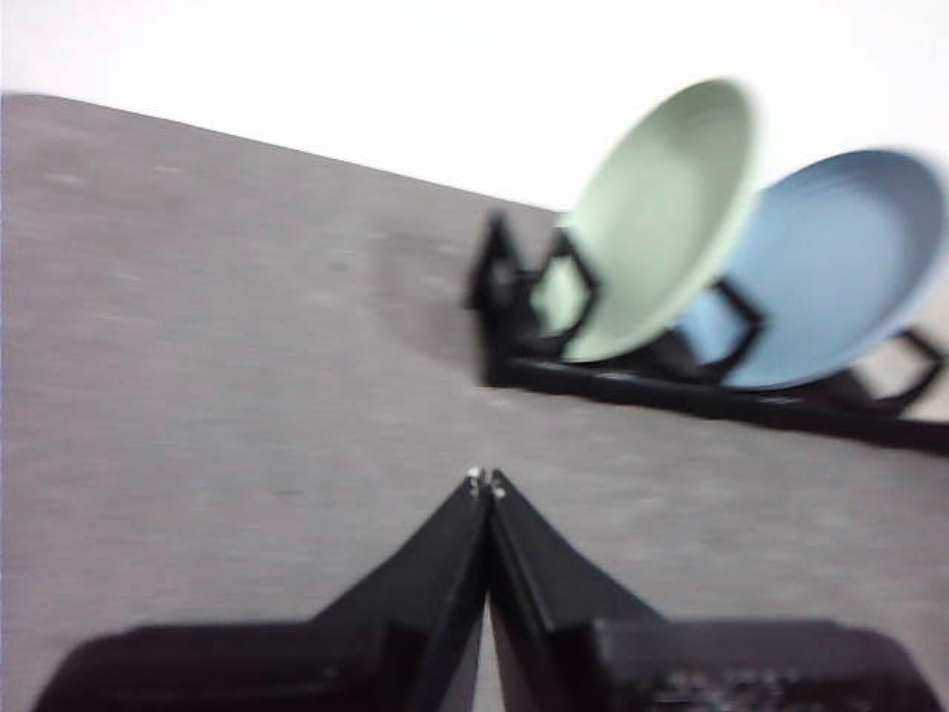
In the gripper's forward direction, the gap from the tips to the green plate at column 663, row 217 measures 35.5 cm.
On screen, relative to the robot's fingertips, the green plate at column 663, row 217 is higher.
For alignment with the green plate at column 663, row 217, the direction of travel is right.
